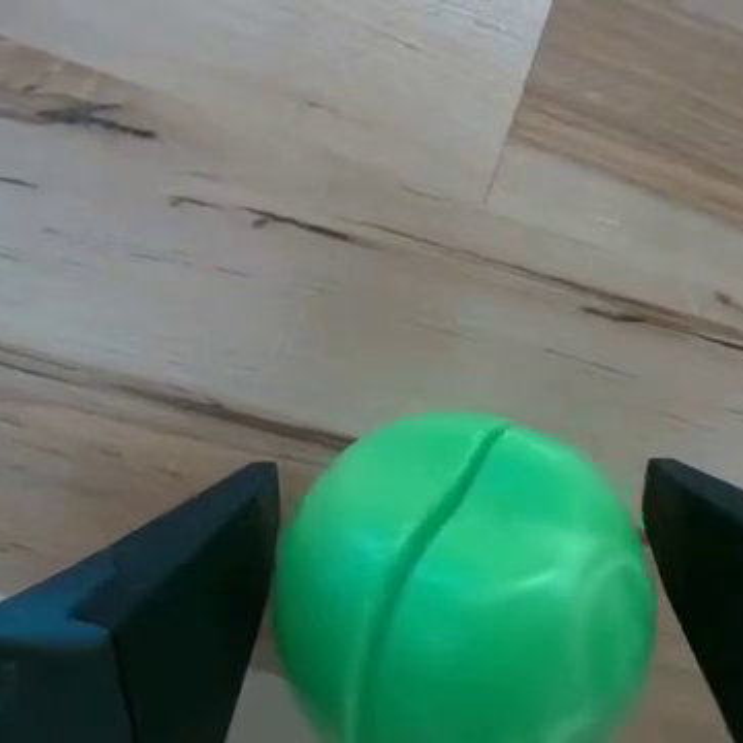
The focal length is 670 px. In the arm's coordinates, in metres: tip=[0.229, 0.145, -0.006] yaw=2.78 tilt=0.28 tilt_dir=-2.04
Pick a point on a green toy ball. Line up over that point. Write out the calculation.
Green toy ball: pixel (465, 595)
Going straight down, the gripper lands at: (464, 487)
Error right in the image ≈ -0.003 m
Error up in the image ≈ -0.006 m
Image right, in the arm's axes = (cos(yaw), sin(yaw)) = (cos(2.78), sin(2.78)) = (-0.935, 0.354)
Image up, in the arm's axes = (-sin(yaw), cos(yaw)) = (-0.354, -0.935)
Move = error right × image right + error up × image up = -0.003 × (-0.935, 0.354) + (-0.006) × (-0.354, -0.935) = (0.005, 0.005) m
Target = tip + move = (0.229, 0.145) + (0.005, 0.005) = (0.234, 0.150) m
Length of the move = √(0.005² + 0.005²) = 0.007 m
Lined up before the move (within 0.02 m)? 0.007 < 0.02, so yes
